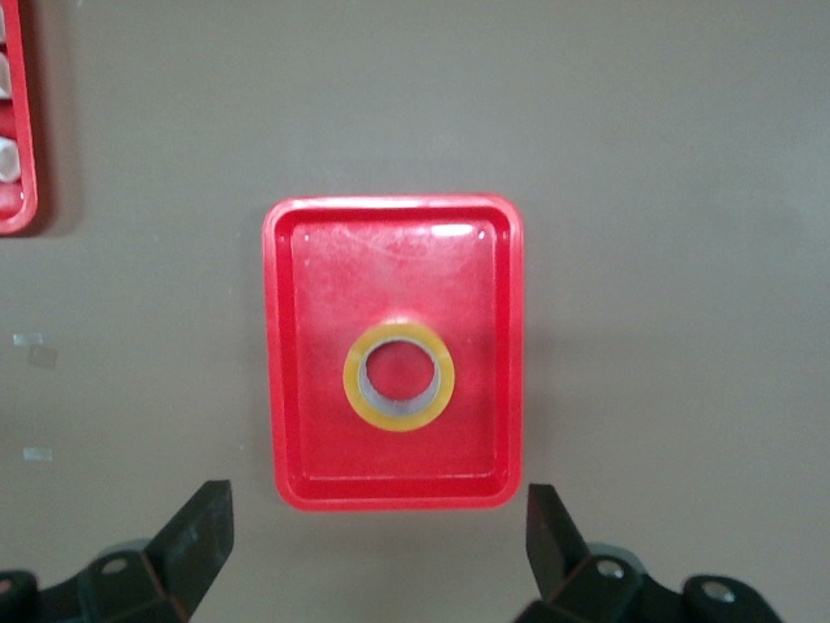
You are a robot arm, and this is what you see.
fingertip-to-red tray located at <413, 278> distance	388 mm
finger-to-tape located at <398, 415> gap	350 mm
